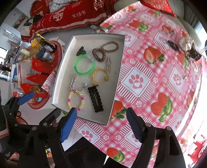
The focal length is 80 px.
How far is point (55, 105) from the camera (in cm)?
24.8
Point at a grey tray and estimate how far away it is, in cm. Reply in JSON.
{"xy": [60, 72], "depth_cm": 26.5}
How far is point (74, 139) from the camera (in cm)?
82.0
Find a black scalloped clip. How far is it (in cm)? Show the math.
Position in the image: (95, 99)
Edge pixels: (91, 86), (99, 111)
Span in the image = √((99 − 91)² + (111 − 86)²) = 26 px
Real span ≈ 8.0 cm
Depth = focal length × real span / span in the image = 80 × 8.0 / 26 = 24.6 cm
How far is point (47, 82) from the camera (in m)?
0.276
